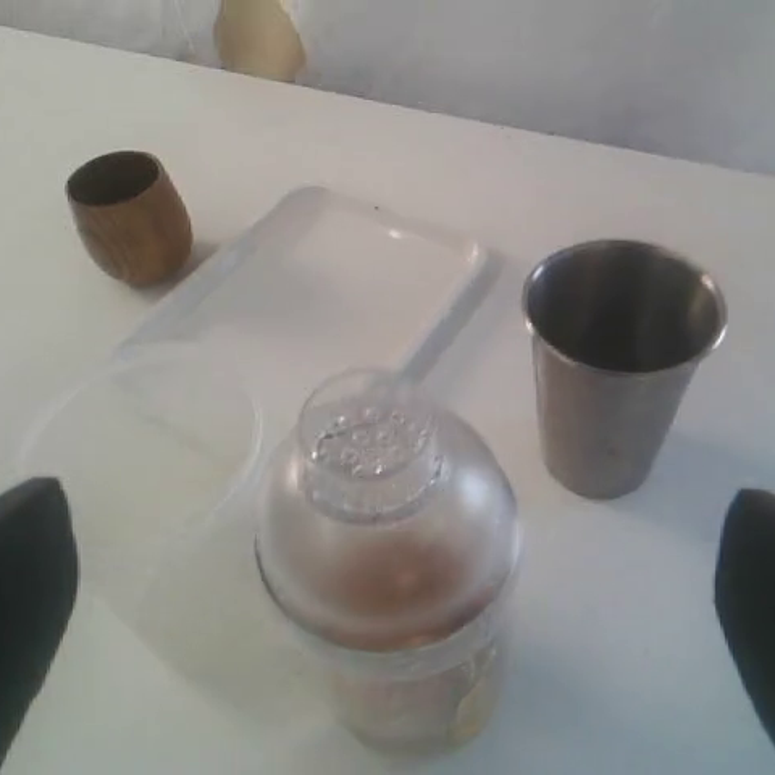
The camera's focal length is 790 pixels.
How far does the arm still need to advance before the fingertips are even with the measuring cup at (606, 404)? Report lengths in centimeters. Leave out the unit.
22.0

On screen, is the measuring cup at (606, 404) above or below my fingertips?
above

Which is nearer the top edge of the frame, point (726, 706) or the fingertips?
the fingertips

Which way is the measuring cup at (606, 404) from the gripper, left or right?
right

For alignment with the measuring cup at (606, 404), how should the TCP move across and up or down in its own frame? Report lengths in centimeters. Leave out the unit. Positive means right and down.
[9.6, 7.1]

